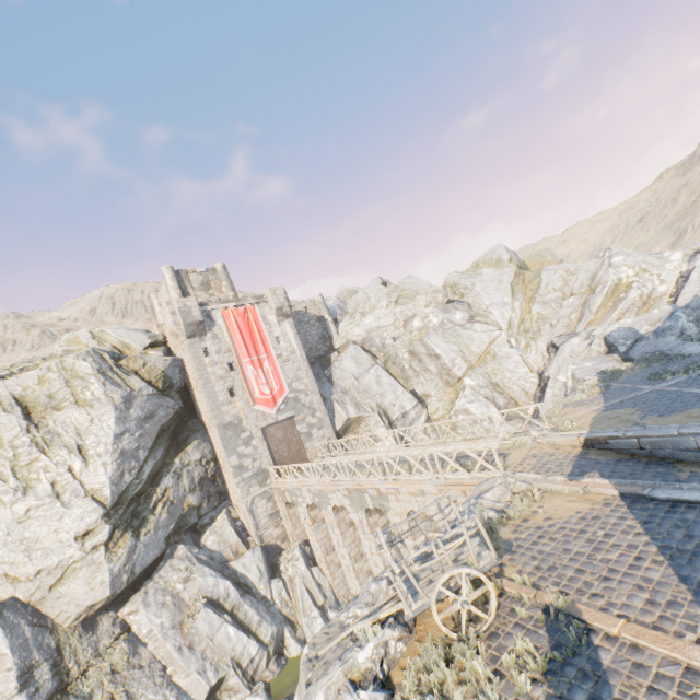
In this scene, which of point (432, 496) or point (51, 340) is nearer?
point (432, 496)

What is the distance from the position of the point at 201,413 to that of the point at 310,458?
29.3 ft

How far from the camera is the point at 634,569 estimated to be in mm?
6395

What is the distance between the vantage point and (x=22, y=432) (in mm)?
19562

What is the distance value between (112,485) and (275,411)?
1096 centimetres

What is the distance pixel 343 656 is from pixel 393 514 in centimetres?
1091

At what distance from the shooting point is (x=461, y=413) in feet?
98.6

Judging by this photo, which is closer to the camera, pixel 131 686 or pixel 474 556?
pixel 474 556

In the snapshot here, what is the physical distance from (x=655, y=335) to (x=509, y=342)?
10.0m

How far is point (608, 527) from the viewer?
7727 mm

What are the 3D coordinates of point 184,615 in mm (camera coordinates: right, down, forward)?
(-8966, 14351, 18938)

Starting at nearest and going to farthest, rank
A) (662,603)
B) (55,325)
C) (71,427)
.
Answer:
(662,603), (71,427), (55,325)

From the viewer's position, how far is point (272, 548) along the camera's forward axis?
24.2 metres

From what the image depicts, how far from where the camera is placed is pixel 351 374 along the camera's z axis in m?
33.5

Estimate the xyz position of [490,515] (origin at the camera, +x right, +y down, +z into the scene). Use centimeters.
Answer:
(390, 459, 970)

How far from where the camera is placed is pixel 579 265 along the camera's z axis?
105 feet

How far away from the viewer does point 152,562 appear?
20141 mm

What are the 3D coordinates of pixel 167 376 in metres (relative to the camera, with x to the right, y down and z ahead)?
(-13.08, 1.92, 25.14)

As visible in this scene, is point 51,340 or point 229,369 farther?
point 51,340

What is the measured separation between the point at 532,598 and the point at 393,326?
30.8 meters

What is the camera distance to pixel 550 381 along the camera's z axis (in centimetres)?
2595

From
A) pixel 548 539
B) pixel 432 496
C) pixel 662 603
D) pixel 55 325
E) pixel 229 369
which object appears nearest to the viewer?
pixel 662 603

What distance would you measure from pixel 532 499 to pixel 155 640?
20.0 meters
